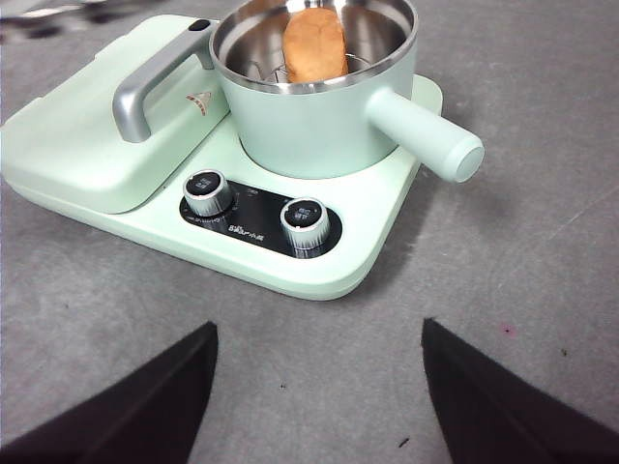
How far do you reckon the potatoes near (x=314, y=43) is from the chrome handle near (x=145, y=75)? In millimetres, please.
135
How far do you reckon the bare table near (x=542, y=291) is from pixel (x=33, y=347)? In millimetres, please.
395
How far do you reckon pixel (x=48, y=309) is from pixel (x=140, y=109)? In millimetres, please.
185
How far do you reckon pixel (x=103, y=106) is from pixel (x=492, y=279)? In millimetres, please.
364
How far do you reckon pixel (x=196, y=121) is from pixel (x=335, y=352)? In millimetres, please.
229
